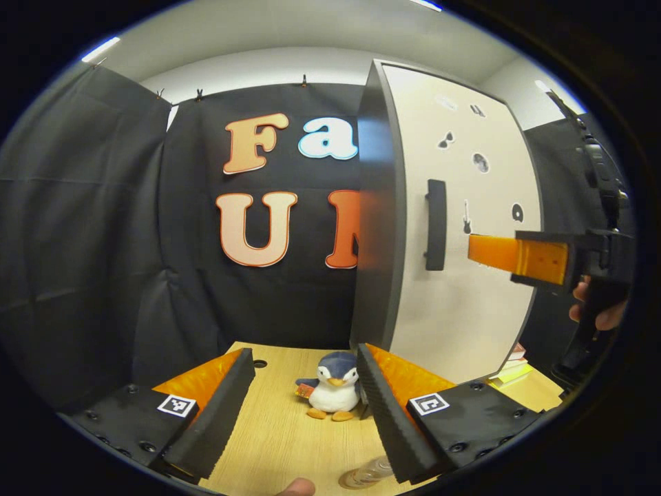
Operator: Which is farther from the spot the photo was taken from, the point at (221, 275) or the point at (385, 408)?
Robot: the point at (221, 275)
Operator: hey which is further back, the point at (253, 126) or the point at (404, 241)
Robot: the point at (253, 126)
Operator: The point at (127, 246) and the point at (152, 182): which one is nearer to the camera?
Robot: the point at (127, 246)
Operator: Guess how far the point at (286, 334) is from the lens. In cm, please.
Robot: 81.8 centimeters
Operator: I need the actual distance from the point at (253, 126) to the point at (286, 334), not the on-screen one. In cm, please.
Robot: 102.1 centimeters
